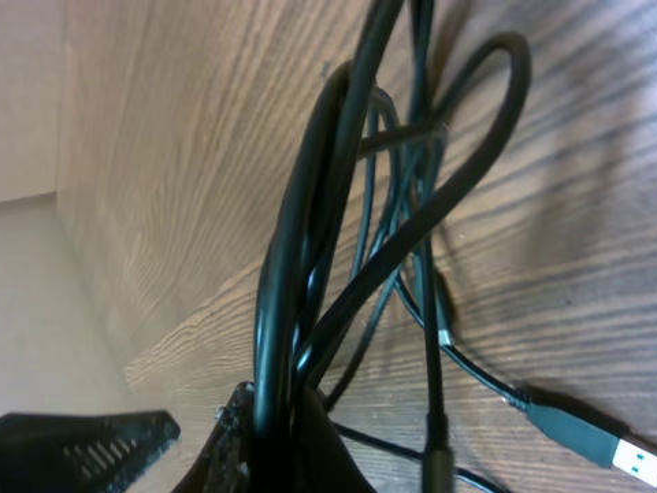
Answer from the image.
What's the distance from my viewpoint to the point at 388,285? 22.3cm
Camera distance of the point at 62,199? 80.2cm
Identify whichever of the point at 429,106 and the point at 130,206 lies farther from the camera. The point at 130,206
